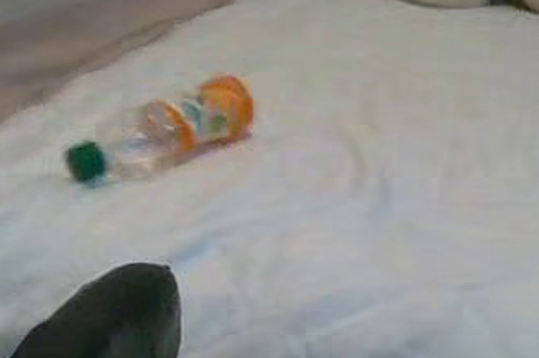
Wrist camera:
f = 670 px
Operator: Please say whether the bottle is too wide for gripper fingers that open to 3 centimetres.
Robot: yes
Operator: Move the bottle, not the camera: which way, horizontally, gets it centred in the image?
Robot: right
